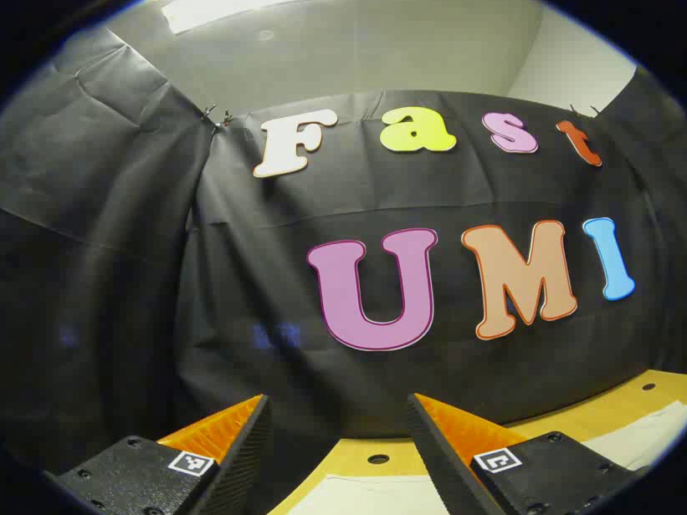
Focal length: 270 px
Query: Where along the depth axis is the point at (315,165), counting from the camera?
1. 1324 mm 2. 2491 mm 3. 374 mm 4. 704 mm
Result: 4. 704 mm
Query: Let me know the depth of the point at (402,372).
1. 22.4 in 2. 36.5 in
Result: 1. 22.4 in
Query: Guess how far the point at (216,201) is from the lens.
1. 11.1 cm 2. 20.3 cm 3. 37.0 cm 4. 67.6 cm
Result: 4. 67.6 cm
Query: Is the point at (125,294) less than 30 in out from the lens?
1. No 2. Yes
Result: 2. Yes
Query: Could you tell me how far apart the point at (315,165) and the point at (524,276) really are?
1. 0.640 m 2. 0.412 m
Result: 1. 0.640 m
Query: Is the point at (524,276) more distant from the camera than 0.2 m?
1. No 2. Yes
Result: 2. Yes
